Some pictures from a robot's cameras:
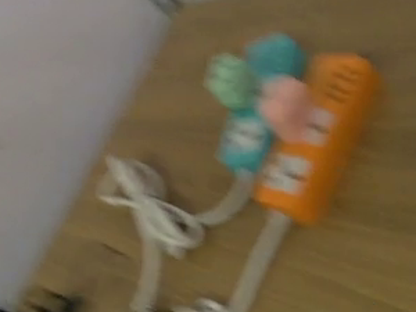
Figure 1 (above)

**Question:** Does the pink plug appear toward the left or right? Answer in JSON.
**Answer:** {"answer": "right"}

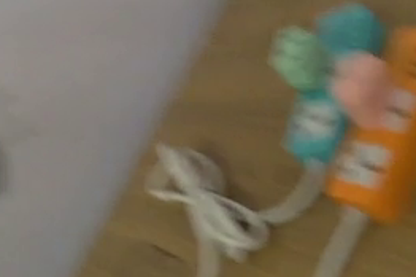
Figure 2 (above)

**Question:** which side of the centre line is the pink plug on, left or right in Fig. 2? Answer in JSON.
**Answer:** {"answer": "right"}

